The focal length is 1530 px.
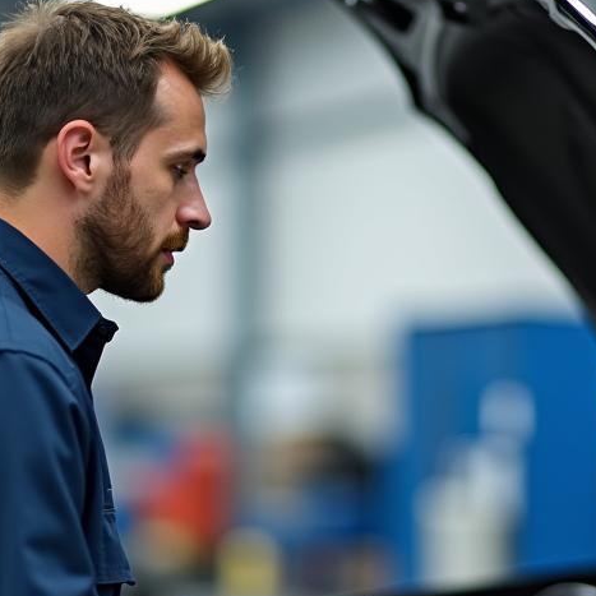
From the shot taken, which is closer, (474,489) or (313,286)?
(474,489)

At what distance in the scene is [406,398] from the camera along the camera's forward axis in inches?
404

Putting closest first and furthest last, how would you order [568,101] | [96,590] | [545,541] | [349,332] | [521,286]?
1. [96,590]
2. [568,101]
3. [545,541]
4. [521,286]
5. [349,332]

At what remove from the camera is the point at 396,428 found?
35.2 feet

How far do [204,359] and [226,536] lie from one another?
2376mm

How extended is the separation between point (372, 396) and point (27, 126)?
1171cm

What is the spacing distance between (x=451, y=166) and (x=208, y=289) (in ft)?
12.9

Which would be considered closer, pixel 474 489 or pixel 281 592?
pixel 474 489

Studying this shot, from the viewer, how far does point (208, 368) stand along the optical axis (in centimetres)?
1554

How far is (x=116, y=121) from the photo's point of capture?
1598 mm

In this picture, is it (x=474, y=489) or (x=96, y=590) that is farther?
(x=474, y=489)

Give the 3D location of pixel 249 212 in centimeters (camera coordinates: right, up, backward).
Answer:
(-46, 80, -1458)

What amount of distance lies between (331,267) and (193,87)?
11.9 m

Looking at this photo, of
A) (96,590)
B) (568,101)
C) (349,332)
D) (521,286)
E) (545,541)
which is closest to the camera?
(96,590)

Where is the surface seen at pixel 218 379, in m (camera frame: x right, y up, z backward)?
(-0.79, -0.81, -15.23)

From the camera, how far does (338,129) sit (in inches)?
527

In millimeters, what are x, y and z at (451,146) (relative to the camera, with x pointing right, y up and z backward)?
(1183, 1167, -11959)

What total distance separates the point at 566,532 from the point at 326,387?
424cm

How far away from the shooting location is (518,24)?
245cm

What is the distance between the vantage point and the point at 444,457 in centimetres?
1003

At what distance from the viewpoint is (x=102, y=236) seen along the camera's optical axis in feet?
5.30

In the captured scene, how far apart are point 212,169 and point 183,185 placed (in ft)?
44.8

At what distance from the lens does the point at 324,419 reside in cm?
1339
